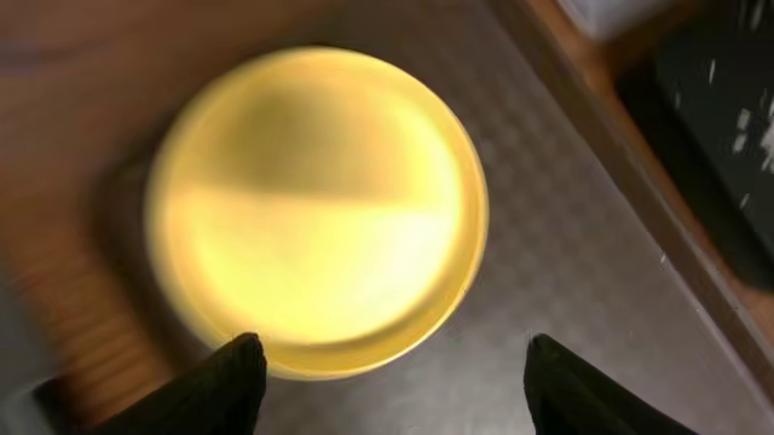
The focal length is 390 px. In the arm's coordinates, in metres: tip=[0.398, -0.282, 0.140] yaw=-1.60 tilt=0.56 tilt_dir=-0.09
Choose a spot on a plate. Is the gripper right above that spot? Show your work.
Plate: pixel (319, 199)
Spot straight below the gripper: (378, 299)
Offset right in the picture ≈ -0.037 m
Offset up in the picture ≈ 0.059 m
Picture right, in the arm's axes = (cos(yaw), sin(yaw)) = (cos(-1.60), sin(-1.60)) = (-0.029, -1.000)
Picture up, in the arm's axes = (-sin(yaw), cos(yaw)) = (1.000, -0.029)
Move = offset right × picture right + offset up × picture up = -0.037 × (-0.029, -1.000) + 0.059 × (1.000, -0.029) = (0.060, 0.035) m
Goal = tip + move = (0.398, -0.282) + (0.060, 0.035) = (0.458, -0.247) m
Length of the move = √(0.060² + 0.035²) = 0.069 m
Lined up (within 0.02 m)? 0.069 ≥ 0.02, so no
